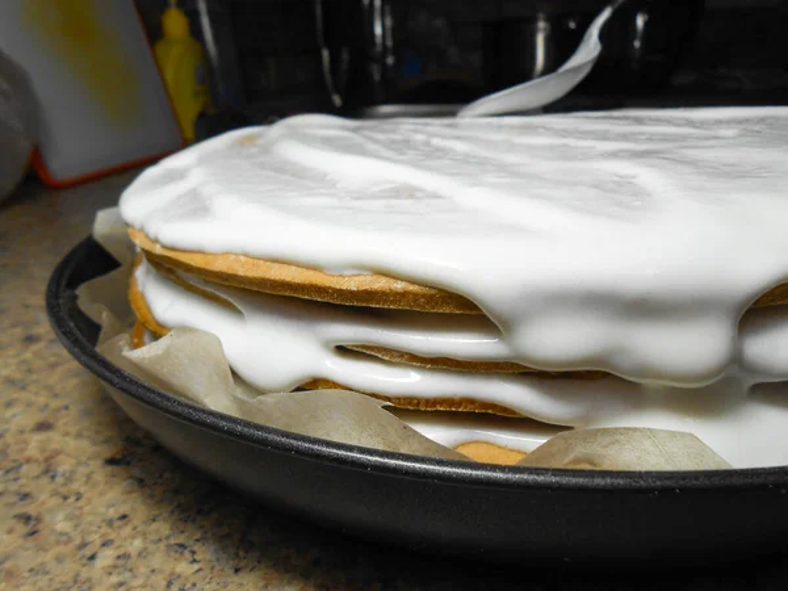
<question>How far does the crumpled baking paper at pixel <335, 409> lie from the point of view of this shot?</question>
<answer>Approx. 289 mm.</answer>
<question>How far does the spot at pixel <716, 401> lie from the point of view of this shot?</question>
<answer>Approx. 287 mm.</answer>
<question>How far does the spot at pixel <547, 344> lie from the point of view of this shot?</question>
<answer>Approx. 275 mm.</answer>
<question>How far does the spot at pixel <377, 392> lie from the point of view of this shot?</question>
<answer>Approx. 298 mm.</answer>
<question>How far does the spot at pixel <640, 250> lie from the point of view of this shot?</question>
<answer>Approx. 268 mm.</answer>
<question>Next, the distance between the crumpled baking paper at pixel <335, 409> and the spot at pixel <640, 250>.</question>
<answer>Approx. 90 mm.</answer>
